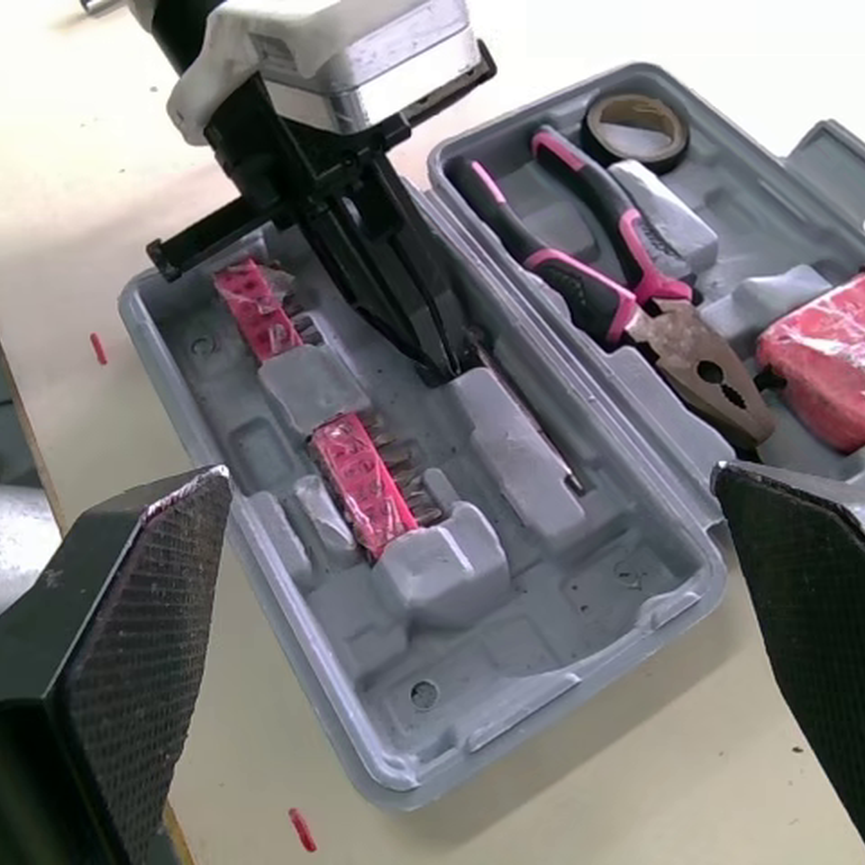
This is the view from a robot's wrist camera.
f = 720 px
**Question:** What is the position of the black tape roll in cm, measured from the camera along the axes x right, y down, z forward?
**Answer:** [9.6, -13.1, 29.6]

